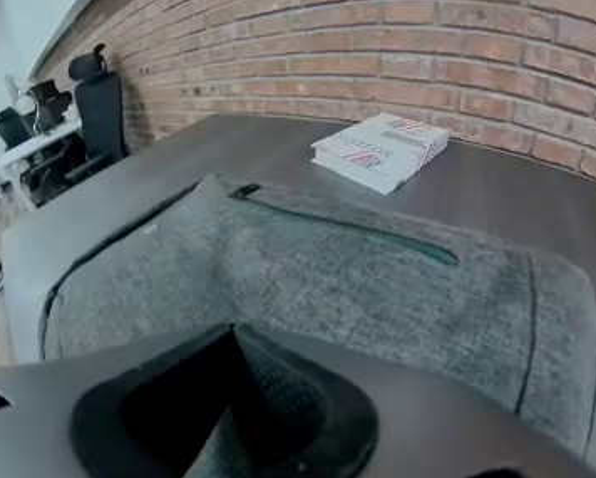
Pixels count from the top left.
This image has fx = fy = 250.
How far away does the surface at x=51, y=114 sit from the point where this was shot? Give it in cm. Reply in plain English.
Measured from the camera, the surface at x=51, y=114 is 118.0 cm away.

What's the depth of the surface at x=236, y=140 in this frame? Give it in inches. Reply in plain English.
The distance between the lens and the surface at x=236, y=140 is 23.6 in.

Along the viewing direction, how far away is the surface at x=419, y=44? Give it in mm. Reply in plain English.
In camera coordinates, the surface at x=419, y=44 has a depth of 433 mm.

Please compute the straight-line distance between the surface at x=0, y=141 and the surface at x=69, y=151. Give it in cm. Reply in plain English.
The real-world distance between the surface at x=0, y=141 and the surface at x=69, y=151 is approximately 278.3 cm.

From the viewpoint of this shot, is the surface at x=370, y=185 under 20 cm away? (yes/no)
no

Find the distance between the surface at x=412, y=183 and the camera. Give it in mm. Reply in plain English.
Measured from the camera, the surface at x=412, y=183 is 413 mm away.

